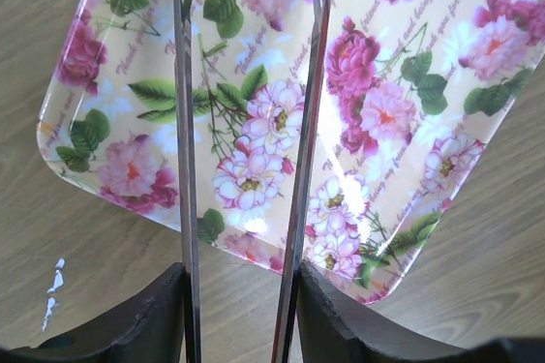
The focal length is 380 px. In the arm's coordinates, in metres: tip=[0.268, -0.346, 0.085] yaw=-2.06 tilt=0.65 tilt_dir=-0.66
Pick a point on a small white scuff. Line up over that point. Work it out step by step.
Small white scuff: pixel (58, 282)
Where the gripper would land: (227, 230)
Error right in the image ≈ -0.097 m
Error up in the image ≈ -0.030 m
Image right, in the arm's axes = (cos(yaw), sin(yaw)) = (cos(-2.06), sin(-2.06)) = (-0.470, -0.883)
Image up, in the arm's axes = (-sin(yaw), cos(yaw)) = (0.883, -0.470)
Move = error right × image right + error up × image up = -0.097 × (-0.470, -0.883) + (-0.030) × (0.883, -0.470) = (0.019, 0.100) m
Target = tip + move = (0.268, -0.346) + (0.019, 0.100) = (0.287, -0.246) m
Length of the move = √(0.019² + 0.100²) = 0.102 m
Already lined up (within 0.02 m)? 0.102 ≥ 0.02, so no
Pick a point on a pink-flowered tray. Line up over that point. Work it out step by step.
Pink-flowered tray: pixel (428, 69)
Where the gripper would land: (227, 230)
Error right in the image ≈ 0.111 m
Error up in the image ≈ 0.086 m
Image right, in the arm's axes = (cos(yaw), sin(yaw)) = (cos(-2.06), sin(-2.06)) = (-0.470, -0.883)
Image up, in the arm's axes = (-sin(yaw), cos(yaw)) = (0.883, -0.470)
Move = error right × image right + error up × image up = 0.111 × (-0.470, -0.883) + 0.086 × (0.883, -0.470) = (0.024, -0.138) m
Target = tip + move = (0.268, -0.346) + (0.024, -0.138) = (0.292, -0.484) m
Length of the move = √(0.024² + (-0.138)²) = 0.140 m
Already lined up (within 0.02 m)? 0.140 ≥ 0.02, so no
